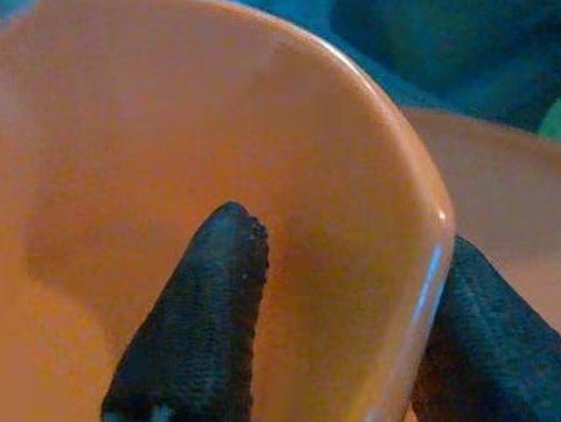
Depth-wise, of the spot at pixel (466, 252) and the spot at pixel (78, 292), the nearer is the spot at pixel (466, 252).
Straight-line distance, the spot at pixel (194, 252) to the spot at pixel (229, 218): 0.4 inches.
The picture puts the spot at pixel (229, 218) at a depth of 3.4 inches.
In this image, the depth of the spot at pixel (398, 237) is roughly 3.0 inches.
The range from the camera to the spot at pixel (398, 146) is 3.1 inches.
